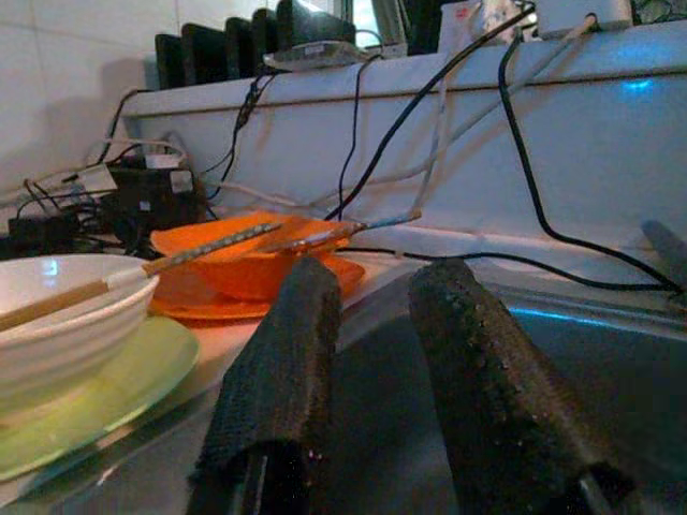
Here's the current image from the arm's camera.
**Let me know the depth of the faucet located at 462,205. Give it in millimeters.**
No faucet visible

**how far is it the point at 183,296 to the green plate located at 118,391
Give it in millimeters.**
172

**What is the depth value of the chopstick located at 107,282, in millimeters?**
262

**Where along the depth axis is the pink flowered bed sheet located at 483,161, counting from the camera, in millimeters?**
No pink flowered bed sheet visible

**Point to a white bowl, then give the depth in millimeters.**
64,323, 203 mm

